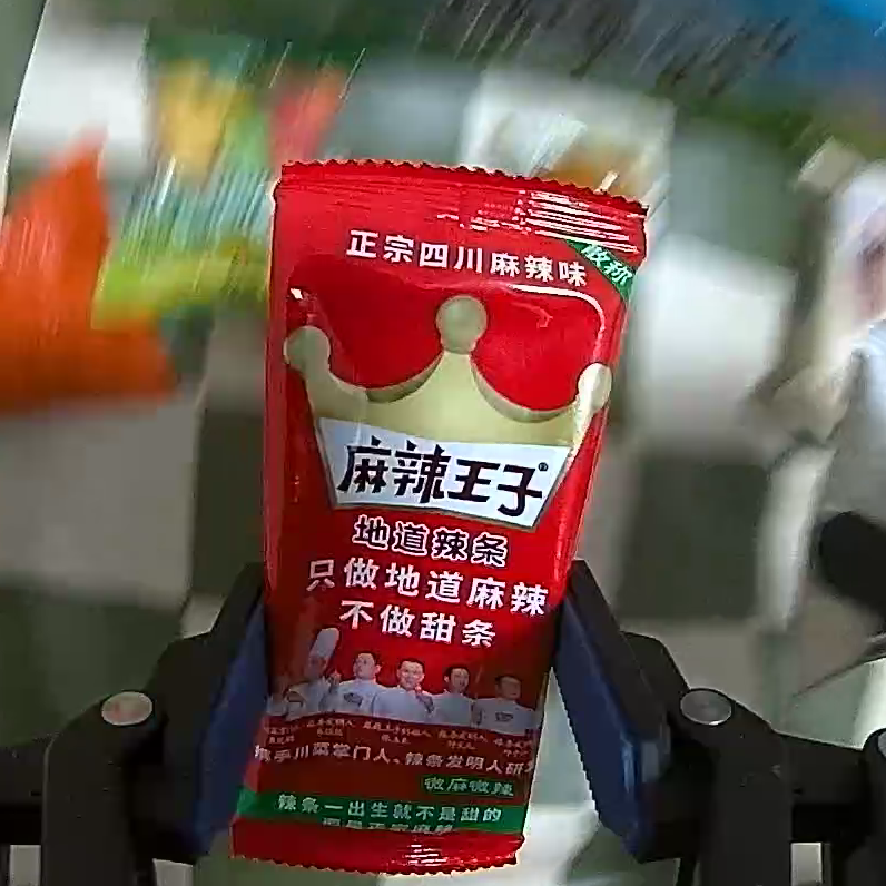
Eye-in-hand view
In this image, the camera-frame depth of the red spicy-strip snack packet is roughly 101 mm.
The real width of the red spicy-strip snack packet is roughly 50 mm.
